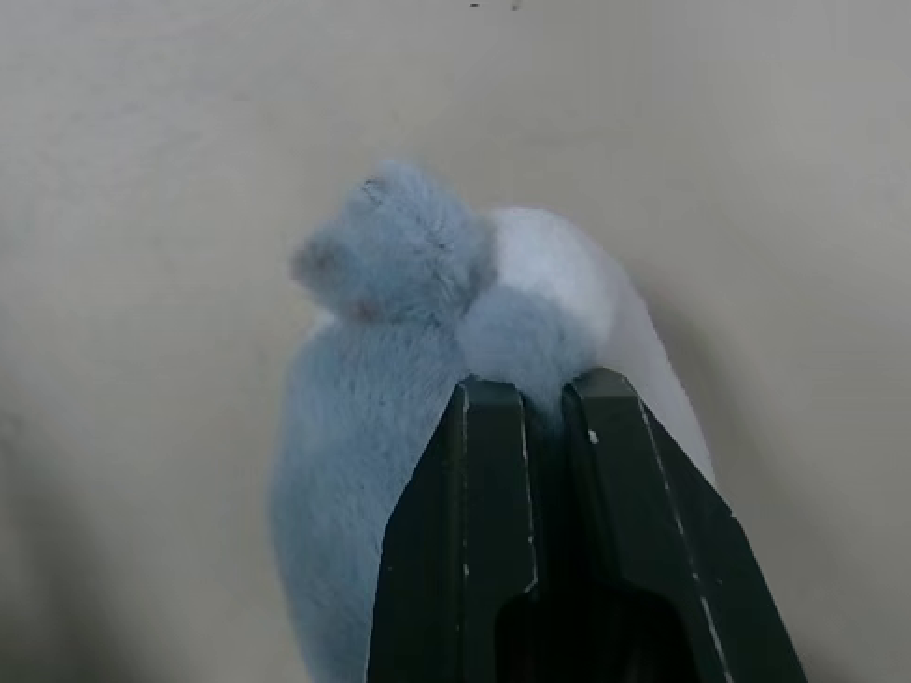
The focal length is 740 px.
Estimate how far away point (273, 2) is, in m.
0.17
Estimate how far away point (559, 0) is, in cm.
17.4
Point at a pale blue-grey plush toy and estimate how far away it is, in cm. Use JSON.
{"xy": [439, 292], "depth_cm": 9.7}
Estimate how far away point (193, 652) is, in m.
0.12
